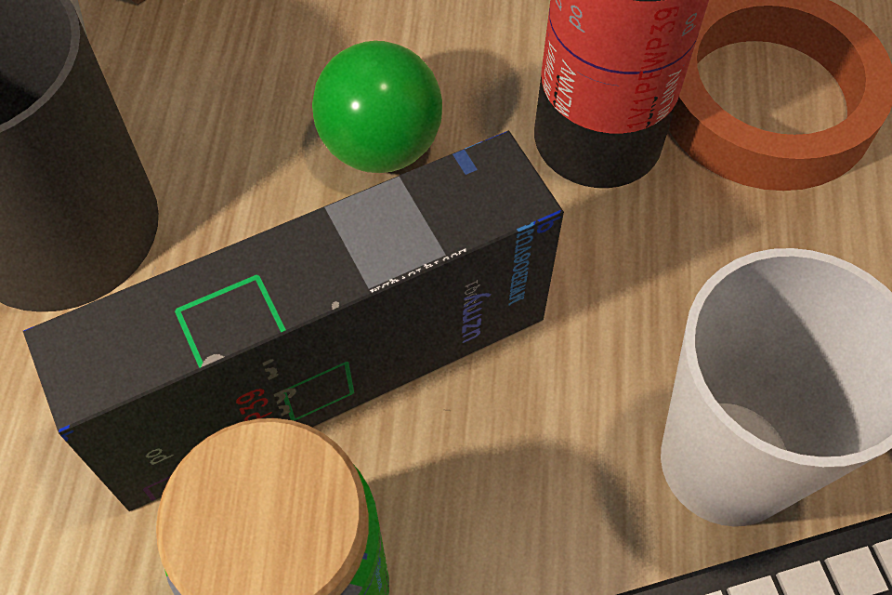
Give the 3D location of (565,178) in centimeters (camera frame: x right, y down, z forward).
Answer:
(5.4, -5.4, 46.5)

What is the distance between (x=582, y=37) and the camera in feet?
1.274

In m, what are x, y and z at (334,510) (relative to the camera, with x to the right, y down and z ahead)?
(-0.032, 0.061, 0.292)

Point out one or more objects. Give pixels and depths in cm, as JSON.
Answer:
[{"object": "ball", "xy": [377, 106], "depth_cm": 42.1}, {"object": "cup", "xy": [780, 383], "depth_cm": 38.6}]

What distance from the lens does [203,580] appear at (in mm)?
282

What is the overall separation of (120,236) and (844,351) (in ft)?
0.921

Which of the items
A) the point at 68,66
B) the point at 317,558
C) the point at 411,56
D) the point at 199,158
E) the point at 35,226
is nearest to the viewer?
the point at 317,558

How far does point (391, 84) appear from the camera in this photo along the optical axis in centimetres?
42.1

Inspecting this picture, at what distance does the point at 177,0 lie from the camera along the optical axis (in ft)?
1.695

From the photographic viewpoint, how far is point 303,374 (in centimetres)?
36.5

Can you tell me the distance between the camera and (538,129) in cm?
46.3

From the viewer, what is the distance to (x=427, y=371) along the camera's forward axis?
416 millimetres

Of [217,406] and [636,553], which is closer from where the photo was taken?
[217,406]

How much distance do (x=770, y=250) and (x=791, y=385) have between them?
2.90 inches

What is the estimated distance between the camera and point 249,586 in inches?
11.08

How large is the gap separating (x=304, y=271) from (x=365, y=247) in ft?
0.073

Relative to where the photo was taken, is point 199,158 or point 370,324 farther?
point 199,158

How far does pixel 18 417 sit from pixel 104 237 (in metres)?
0.080
